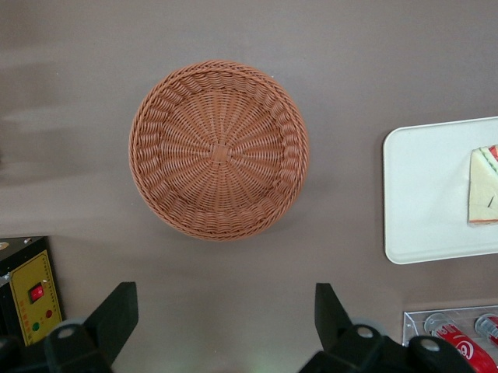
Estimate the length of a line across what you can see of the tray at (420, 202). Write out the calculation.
Physical span ≈ 26.5 cm
Edge pixels: (440, 123), (440, 259)
Apparent span = 259 - 123 = 136 px
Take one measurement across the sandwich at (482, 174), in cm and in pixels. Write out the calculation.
Physical span ≈ 14.3 cm
Edge pixels: (482, 148), (482, 224)
Apparent span = 224 - 148 = 76 px
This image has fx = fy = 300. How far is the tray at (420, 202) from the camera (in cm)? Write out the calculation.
Distance = focal length * physical span / apparent span = 300 * 26.5 / 136 = 58.5 cm
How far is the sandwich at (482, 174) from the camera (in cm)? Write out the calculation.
Distance = focal length * physical span / apparent span = 300 * 14.3 / 76 = 56.4 cm
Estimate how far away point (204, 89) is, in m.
0.502
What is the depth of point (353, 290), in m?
0.612
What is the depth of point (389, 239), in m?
0.586
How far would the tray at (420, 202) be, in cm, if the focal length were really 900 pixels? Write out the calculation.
Distance = focal length * physical span / apparent span = 900 * 26.5 / 136 = 175.4 cm
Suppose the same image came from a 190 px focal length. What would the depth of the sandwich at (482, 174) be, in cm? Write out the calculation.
Distance = focal length * physical span / apparent span = 190 * 14.3 / 76 = 35.8 cm
